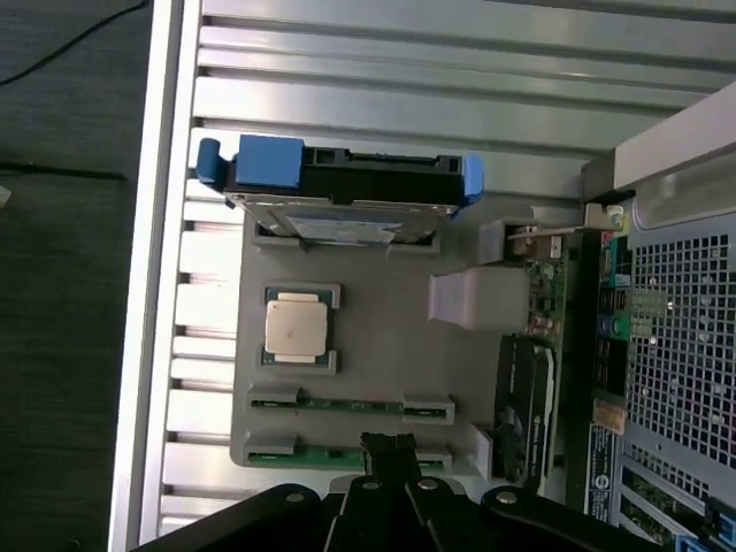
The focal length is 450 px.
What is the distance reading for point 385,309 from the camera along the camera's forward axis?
337mm

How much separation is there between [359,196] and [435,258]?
6.27 inches

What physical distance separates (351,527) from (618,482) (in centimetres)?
31.3

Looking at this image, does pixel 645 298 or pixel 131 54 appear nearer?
pixel 645 298

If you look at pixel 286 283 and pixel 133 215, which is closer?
pixel 286 283

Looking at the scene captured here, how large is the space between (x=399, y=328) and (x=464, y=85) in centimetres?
19.6

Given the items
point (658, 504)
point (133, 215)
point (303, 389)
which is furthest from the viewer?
point (133, 215)

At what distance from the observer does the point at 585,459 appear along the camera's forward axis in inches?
13.04

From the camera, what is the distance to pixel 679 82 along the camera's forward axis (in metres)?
0.356

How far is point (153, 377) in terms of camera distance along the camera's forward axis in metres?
0.341

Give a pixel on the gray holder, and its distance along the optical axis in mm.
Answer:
(384, 346), 336 mm

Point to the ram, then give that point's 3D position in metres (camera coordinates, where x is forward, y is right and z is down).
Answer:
[349,405], at (0.322, -0.013, 0.088)

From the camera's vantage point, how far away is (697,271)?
0.238 m

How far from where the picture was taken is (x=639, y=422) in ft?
0.906

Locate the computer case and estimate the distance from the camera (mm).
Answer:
(679, 288), 253 mm

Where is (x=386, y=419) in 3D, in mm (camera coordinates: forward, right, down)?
(333, 15, 102)

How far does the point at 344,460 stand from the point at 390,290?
0.126 meters

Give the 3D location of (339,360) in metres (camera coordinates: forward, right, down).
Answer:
(0.334, -0.020, 0.058)

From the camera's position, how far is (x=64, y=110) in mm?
1208

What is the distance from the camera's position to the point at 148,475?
33.8cm
